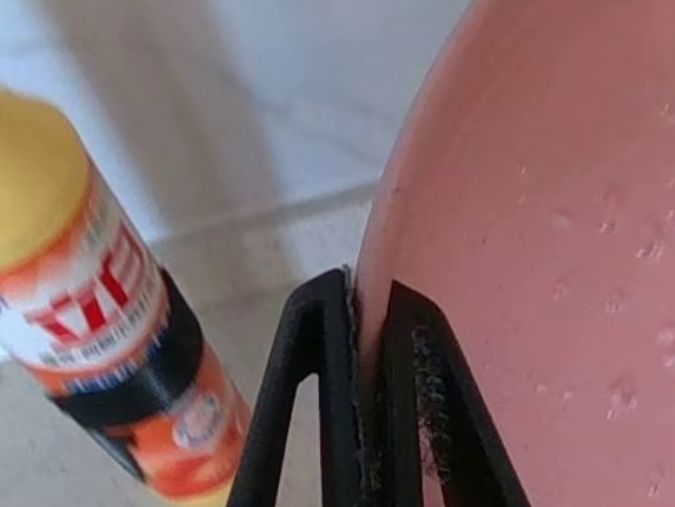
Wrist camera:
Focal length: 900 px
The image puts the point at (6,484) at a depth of 405 mm.
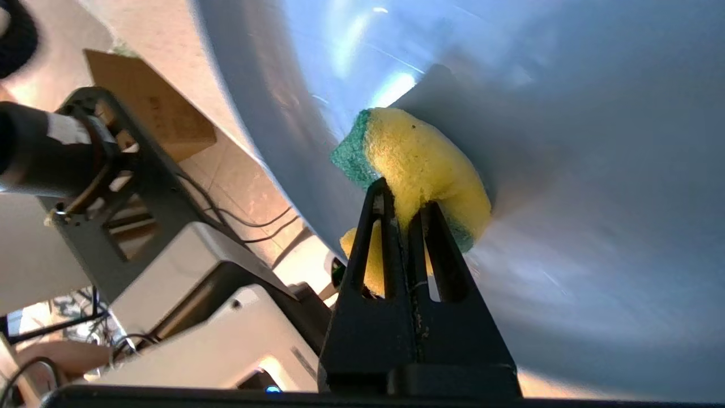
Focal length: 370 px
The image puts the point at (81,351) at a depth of 1526 mm.
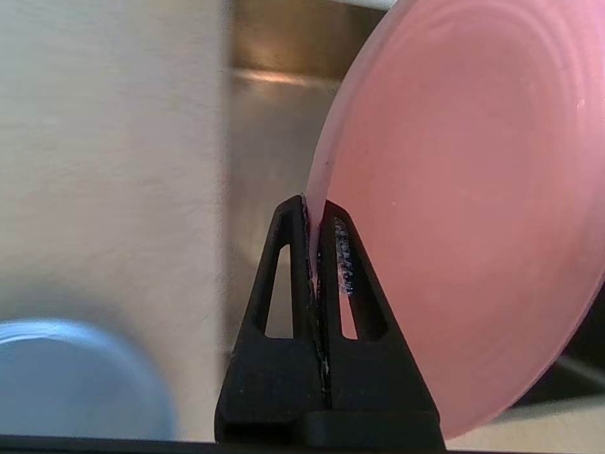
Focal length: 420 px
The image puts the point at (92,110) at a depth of 299 mm.
